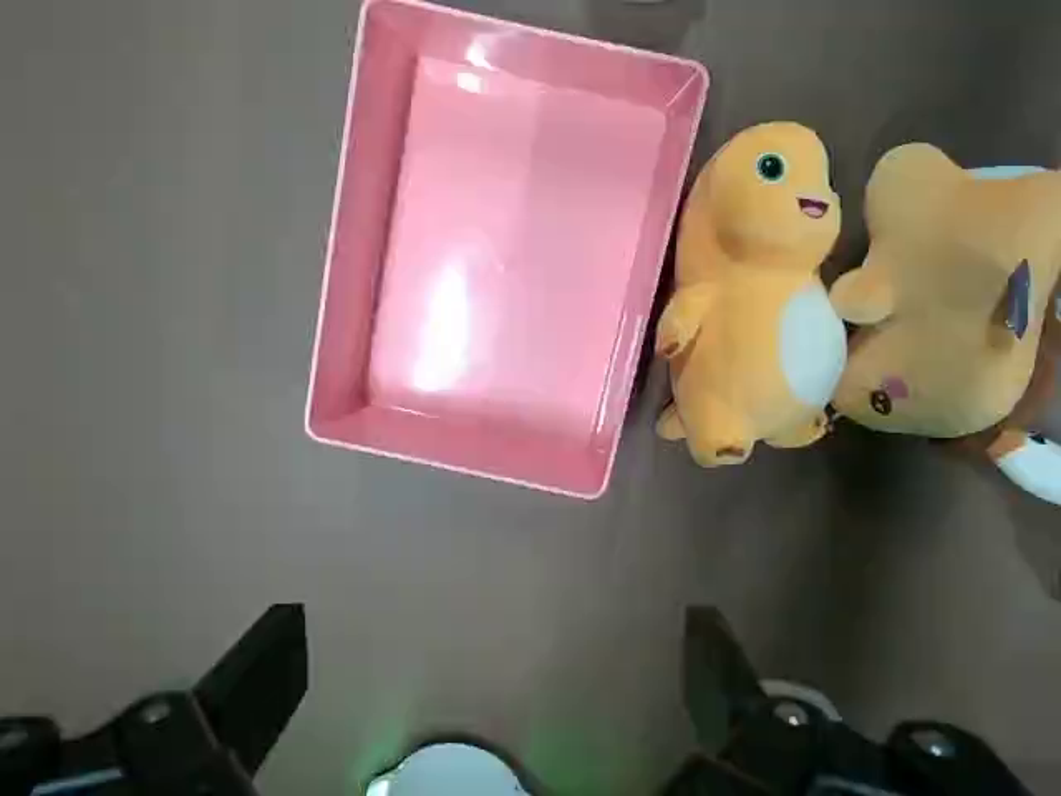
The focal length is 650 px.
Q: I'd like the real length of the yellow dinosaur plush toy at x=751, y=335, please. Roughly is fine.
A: 9 inches
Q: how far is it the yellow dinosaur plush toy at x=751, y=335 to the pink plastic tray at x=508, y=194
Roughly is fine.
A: 9 inches
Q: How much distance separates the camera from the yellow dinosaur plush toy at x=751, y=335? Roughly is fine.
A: 18 inches
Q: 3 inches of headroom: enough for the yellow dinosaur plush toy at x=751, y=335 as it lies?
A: No
